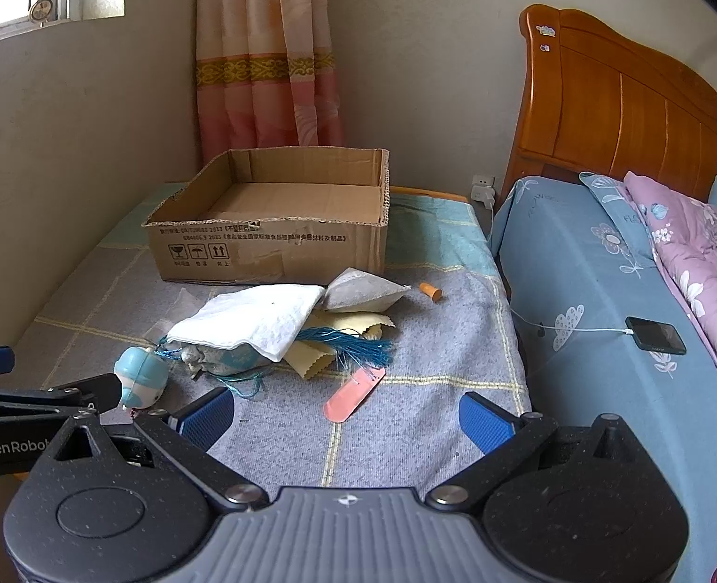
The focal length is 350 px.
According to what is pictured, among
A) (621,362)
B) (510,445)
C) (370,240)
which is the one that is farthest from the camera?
(621,362)

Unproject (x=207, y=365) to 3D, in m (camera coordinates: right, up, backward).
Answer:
(-0.124, -0.060, -0.264)

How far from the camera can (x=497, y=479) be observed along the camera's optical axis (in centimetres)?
5.9

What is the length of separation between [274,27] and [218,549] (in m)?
0.882

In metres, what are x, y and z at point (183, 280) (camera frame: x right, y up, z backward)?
(-0.198, 0.014, -0.360)

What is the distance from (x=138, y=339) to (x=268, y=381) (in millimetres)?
151

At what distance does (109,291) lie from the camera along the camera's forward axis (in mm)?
350

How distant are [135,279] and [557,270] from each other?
0.846 m

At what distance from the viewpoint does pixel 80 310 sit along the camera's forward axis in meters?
0.324

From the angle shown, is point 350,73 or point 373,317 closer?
point 373,317

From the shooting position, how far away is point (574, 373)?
61.9cm

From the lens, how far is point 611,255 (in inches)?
27.06

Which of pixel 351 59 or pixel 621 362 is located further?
pixel 351 59

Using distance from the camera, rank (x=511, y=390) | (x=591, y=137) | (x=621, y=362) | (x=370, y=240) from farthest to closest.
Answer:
(x=591, y=137)
(x=621, y=362)
(x=370, y=240)
(x=511, y=390)

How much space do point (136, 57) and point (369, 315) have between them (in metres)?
0.636

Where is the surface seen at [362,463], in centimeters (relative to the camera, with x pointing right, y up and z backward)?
(0.4, -12.0, -22.4)

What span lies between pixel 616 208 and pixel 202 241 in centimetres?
102.7

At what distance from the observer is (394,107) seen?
1.087 meters

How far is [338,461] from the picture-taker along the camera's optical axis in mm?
226

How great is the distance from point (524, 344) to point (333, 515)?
3.080 feet

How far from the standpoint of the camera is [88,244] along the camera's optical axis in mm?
425

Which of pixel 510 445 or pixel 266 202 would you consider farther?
pixel 266 202

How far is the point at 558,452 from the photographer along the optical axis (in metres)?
0.075
